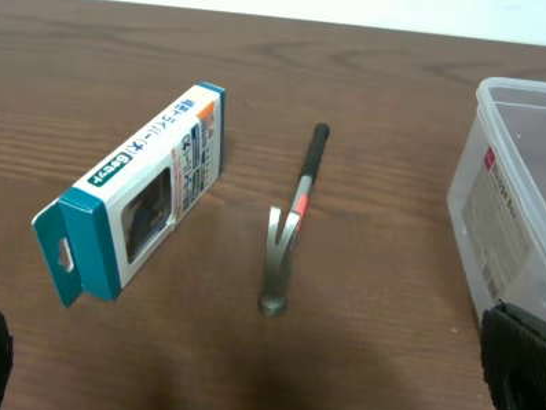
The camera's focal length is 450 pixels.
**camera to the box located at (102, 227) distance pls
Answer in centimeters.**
22.4 centimeters

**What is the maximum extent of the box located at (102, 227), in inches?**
5.7 inches

